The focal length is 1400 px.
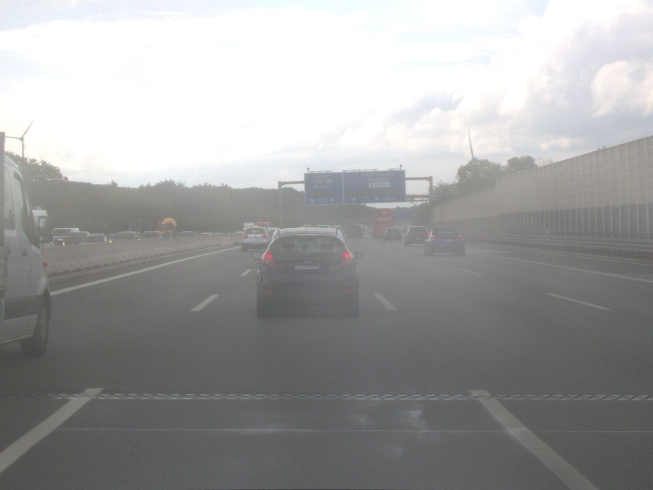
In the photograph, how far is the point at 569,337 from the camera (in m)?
18.6

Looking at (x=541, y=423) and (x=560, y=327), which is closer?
(x=541, y=423)

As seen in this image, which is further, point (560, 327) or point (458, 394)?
point (560, 327)

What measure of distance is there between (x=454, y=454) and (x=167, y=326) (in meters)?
11.6

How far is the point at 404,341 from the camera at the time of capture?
58.6 ft

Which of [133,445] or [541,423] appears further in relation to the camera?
[541,423]

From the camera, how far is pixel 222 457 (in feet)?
30.1

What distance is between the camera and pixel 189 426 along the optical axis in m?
10.6

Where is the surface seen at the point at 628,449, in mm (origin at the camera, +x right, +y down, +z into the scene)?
(2032, 1367, 9448)

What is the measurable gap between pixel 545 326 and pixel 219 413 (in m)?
10.0

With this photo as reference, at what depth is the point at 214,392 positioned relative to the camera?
12.6 metres

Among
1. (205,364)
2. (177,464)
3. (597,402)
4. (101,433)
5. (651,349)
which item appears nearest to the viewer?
(177,464)

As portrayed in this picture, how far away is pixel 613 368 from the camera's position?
14.7m

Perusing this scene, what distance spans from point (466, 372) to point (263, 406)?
3211 millimetres

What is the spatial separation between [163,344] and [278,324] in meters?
3.40

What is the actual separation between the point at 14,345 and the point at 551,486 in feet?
23.5

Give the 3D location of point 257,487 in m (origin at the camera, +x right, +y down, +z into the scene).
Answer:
(-0.40, 1.40, 8.10)

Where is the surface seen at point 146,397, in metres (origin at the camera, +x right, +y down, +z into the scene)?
(-1.58, 1.32, 12.20)

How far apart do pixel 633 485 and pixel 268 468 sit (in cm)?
220

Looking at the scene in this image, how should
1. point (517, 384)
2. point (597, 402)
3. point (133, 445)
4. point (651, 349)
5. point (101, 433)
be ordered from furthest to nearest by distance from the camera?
point (651, 349), point (517, 384), point (597, 402), point (101, 433), point (133, 445)

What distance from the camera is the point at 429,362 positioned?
49.9 ft

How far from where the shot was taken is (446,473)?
8670 mm

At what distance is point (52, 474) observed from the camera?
847 cm
